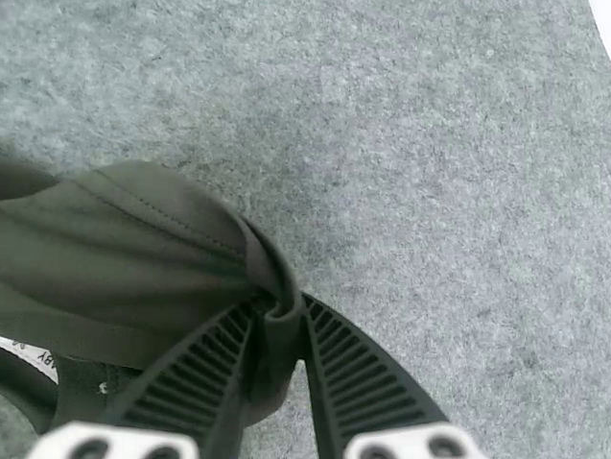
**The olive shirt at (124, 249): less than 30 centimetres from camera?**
Yes

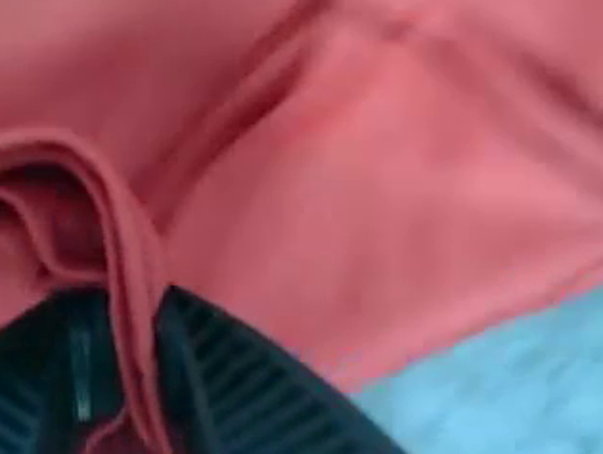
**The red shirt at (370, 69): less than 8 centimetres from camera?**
No

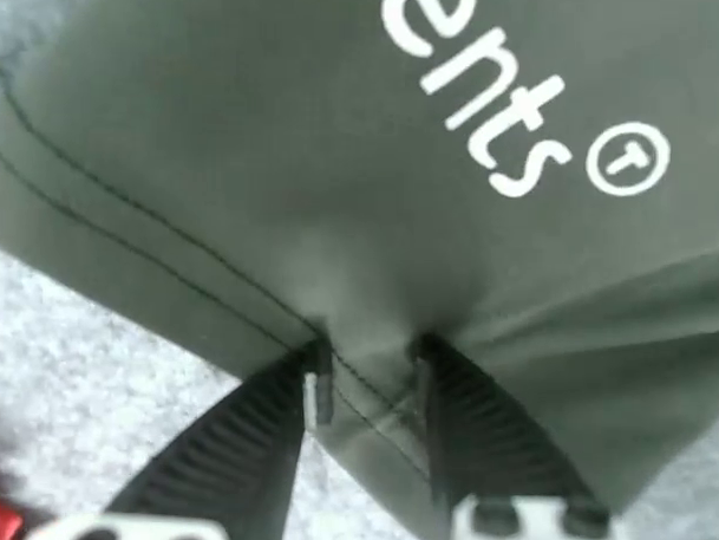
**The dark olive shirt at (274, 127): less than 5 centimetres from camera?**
No

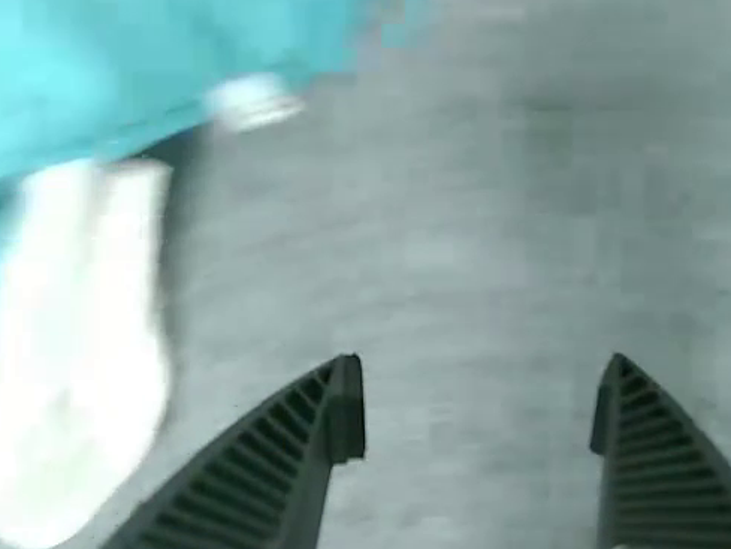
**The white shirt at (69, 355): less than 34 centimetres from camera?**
Yes

